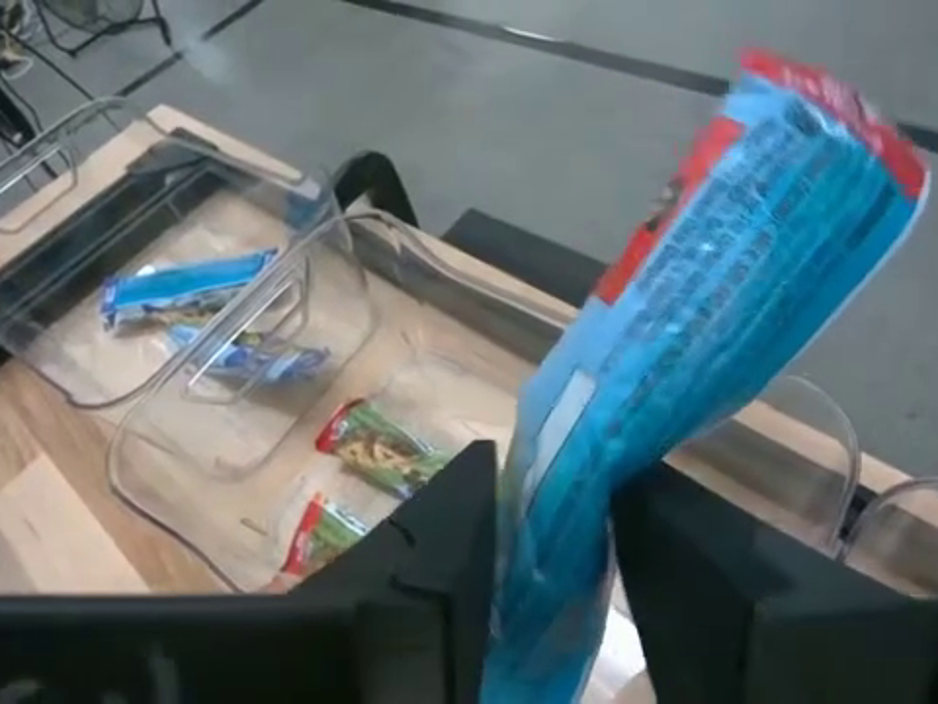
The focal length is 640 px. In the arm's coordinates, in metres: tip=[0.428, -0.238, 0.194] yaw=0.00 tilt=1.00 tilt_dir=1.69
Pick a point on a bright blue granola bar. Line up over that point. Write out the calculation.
Bright blue granola bar: pixel (706, 335)
Spot straight below the gripper: (553, 463)
Error right in the picture ≈ 0.023 m
Error up in the picture ≈ 0.001 m
Picture right, in the arm's axes = (cos(yaw), sin(yaw)) = (cos(0.00), sin(0.00)) = (1.000, 0.000)
Picture up, in the arm's axes = (-sin(yaw), cos(yaw)) = (0.000, 1.000)
Move = error right × picture right + error up × picture up = 0.023 × (1.000, 0.000) + 0.001 × (0.000, 1.000) = (0.023, 0.001) m
Target = tip + move = (0.428, -0.238) + (0.023, 0.001) = (0.451, -0.237) m
Distance to move = √(0.023² + 0.001²) = 0.023 m
Lined up before moving (within 0.02 m)? 0.023 ≥ 0.02, so no
